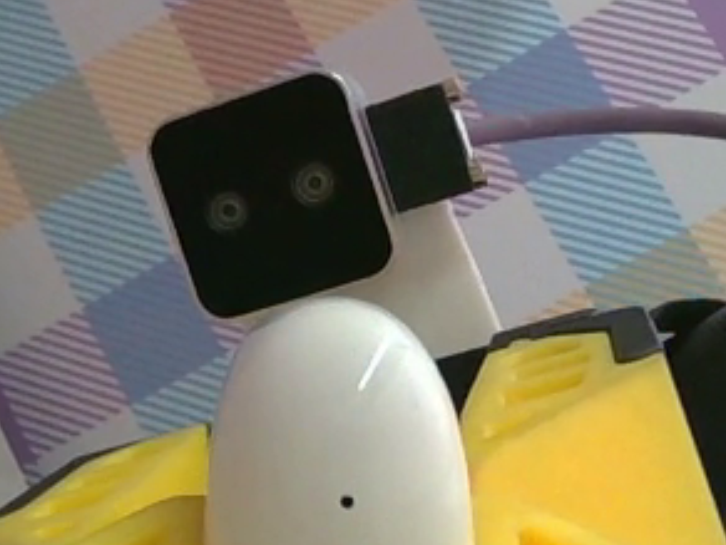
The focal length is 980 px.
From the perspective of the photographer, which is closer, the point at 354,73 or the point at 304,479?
the point at 304,479

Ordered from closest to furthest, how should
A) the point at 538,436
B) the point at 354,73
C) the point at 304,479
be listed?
the point at 304,479, the point at 538,436, the point at 354,73

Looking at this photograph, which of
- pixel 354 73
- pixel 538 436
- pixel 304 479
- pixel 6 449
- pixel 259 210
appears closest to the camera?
pixel 304 479

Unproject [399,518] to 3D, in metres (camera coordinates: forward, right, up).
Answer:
(0.071, 0.003, -0.017)

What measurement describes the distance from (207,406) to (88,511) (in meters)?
0.65

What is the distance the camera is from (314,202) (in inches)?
7.35

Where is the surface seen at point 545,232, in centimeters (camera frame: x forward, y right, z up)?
(75.1, 13.9, 3.1)

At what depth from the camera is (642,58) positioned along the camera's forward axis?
0.74m

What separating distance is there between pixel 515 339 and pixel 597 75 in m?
0.63

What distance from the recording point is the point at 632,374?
11.7 centimetres

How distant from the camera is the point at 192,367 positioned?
0.77 meters

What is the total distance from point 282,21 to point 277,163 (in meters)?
0.62

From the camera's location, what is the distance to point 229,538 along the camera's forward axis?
0.07 meters

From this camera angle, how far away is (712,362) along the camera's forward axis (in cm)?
24.4

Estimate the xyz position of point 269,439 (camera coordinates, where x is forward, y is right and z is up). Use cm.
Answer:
(7.2, -0.7, -1.2)

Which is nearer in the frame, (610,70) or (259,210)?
(259,210)

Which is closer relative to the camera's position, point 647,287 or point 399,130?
point 399,130

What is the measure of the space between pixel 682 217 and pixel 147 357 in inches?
16.80

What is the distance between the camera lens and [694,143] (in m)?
0.74

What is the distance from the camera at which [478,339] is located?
0.650 ft

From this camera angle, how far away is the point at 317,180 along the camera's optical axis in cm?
18.6

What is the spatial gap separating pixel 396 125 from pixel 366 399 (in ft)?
0.40

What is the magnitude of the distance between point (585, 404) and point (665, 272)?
66.5 centimetres
